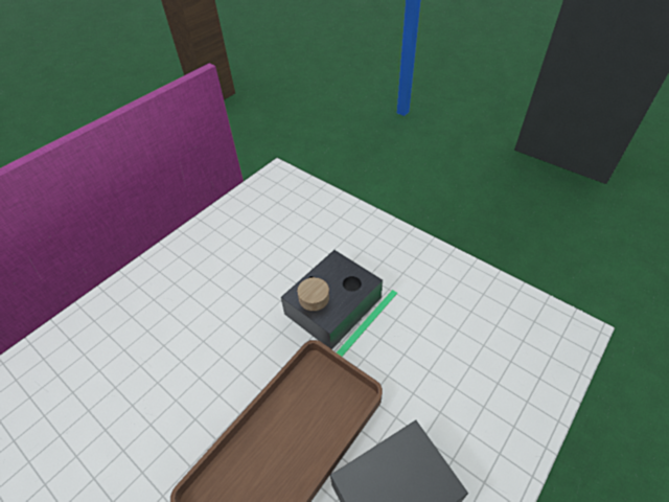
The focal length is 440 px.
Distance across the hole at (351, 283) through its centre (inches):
1 inch
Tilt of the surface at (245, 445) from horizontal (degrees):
0°
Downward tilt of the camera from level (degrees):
49°
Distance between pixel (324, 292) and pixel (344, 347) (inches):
4 inches
